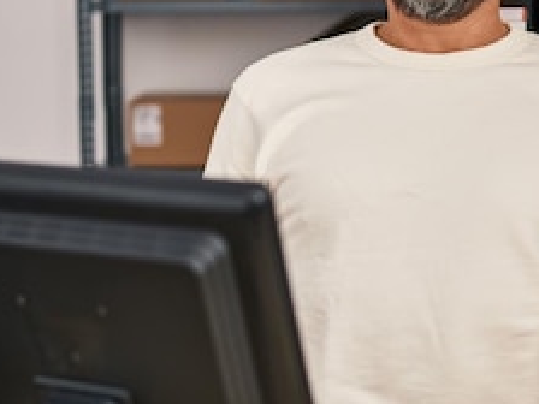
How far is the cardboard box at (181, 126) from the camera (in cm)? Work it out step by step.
Opposite edges: (124, 122), (218, 122)
Actual size ~ 21.8 cm
Size in pixels = 218 - 124 = 94 px
Focal length ~ 1390 px
Depth = focal length * actual size / size in pixels = 1390 * 21.8 / 94 = 322.4 cm
